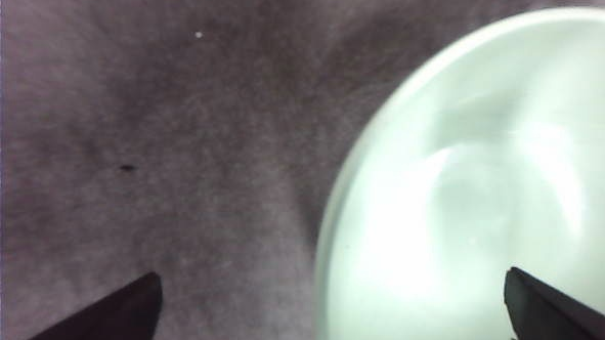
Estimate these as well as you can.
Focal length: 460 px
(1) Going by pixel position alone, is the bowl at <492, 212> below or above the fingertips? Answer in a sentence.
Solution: The bowl at <492, 212> appears above the fingertips in the image.
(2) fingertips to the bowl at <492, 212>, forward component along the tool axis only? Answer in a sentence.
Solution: That'd be 2.0 inches.
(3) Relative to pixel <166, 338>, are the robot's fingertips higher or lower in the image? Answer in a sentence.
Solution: The robot's fingertips are higher in the image.
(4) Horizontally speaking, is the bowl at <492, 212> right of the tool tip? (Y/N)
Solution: Y.
